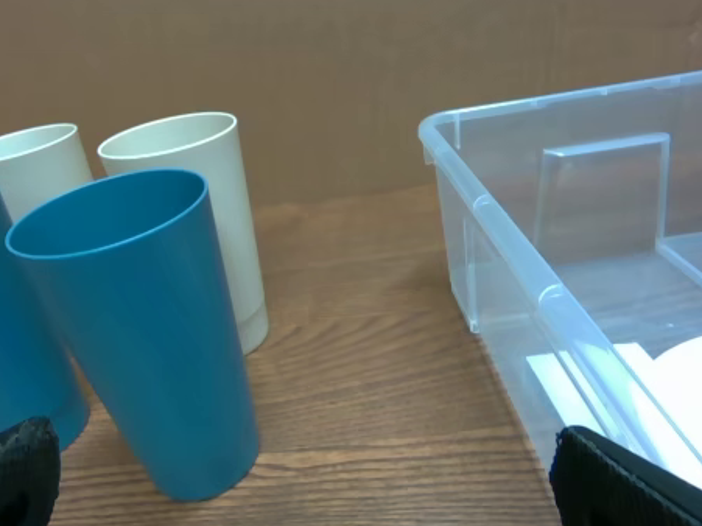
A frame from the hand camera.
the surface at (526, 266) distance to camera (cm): 19.8
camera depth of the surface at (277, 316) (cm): 41.8
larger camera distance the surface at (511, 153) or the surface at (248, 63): surface at (248, 63)
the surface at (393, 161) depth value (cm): 60.6
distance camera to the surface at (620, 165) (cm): 37.6
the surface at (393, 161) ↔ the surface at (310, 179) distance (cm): 10.1
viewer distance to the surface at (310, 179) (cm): 61.3
